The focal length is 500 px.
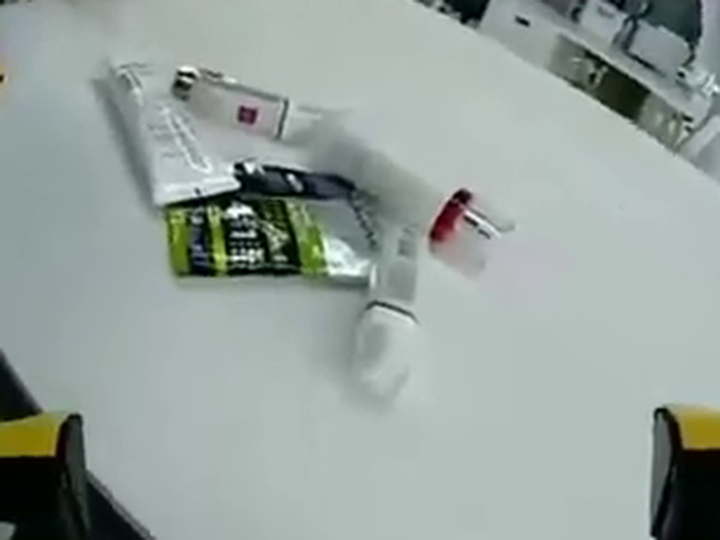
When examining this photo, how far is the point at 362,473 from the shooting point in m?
0.22

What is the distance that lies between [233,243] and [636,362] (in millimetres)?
312

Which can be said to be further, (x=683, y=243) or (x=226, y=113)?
(x=683, y=243)

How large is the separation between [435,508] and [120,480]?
0.458 feet

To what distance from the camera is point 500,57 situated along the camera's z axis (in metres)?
0.96

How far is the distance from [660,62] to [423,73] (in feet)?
8.64

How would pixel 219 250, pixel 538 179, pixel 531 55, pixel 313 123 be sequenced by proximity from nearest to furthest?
pixel 219 250 < pixel 313 123 < pixel 538 179 < pixel 531 55

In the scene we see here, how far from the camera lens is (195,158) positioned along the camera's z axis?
0.31 meters

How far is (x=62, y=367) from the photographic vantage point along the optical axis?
196 mm

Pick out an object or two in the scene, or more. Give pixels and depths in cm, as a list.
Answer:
- counter [564, 409]: 28.7 cm

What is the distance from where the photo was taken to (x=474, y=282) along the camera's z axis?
1.151 ft

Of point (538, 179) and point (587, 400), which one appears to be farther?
point (538, 179)

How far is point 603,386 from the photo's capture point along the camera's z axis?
315 mm

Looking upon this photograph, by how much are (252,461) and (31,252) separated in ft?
0.53

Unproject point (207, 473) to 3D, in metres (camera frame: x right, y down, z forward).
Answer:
(-0.064, 0.088, 0.192)

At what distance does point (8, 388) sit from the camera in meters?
0.18

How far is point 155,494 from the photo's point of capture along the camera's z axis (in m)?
0.18

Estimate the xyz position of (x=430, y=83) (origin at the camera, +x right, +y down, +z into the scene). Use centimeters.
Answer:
(9.8, -25.6, 64.4)
